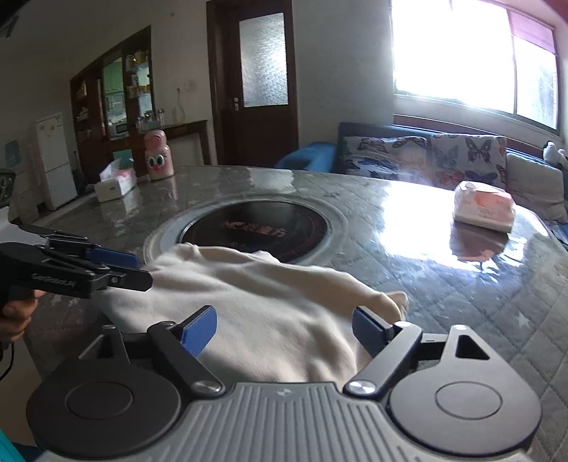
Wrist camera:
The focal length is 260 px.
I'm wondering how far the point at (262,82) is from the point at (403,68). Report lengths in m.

1.45 m

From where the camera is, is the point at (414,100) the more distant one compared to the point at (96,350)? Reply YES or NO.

YES

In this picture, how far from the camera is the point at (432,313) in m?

0.23 m

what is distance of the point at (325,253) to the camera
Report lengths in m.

0.33 m

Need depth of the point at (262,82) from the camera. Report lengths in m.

2.26 m

